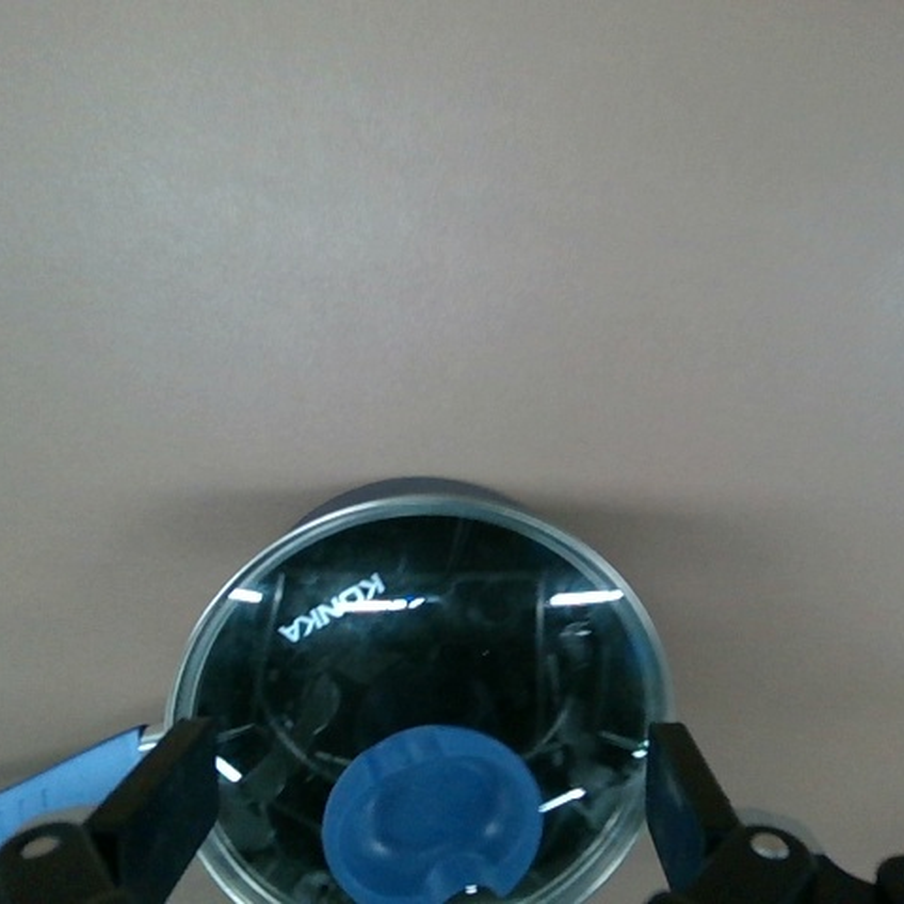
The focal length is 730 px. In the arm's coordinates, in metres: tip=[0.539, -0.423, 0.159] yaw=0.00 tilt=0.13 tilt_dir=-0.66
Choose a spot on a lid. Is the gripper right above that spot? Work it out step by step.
Lid: at (422, 603)
Spot straight below the gripper: (424, 603)
Offset right in the image ≈ -0.001 m
Offset up in the image ≈ 0.000 m
Image right, in the arm's axes = (cos(yaw), sin(yaw)) = (cos(0.00), sin(0.00)) = (1.000, 0.000)
Image up, in the arm's axes = (-sin(yaw), cos(yaw)) = (0.000, 1.000)
Move = offset right × image right + offset up × image up = -0.001 × (1.000, 0.000) + 0.000 × (0.000, 1.000) = (-0.001, 0.000) m
New position = tip + move = (0.539, -0.423) + (-0.001, 0.000) = (0.538, -0.423) m
Length of the move = √((-0.001)² + 0.000²) = 0.001 m
Lined up (within 0.02 m)? 0.001 < 0.02, so yes
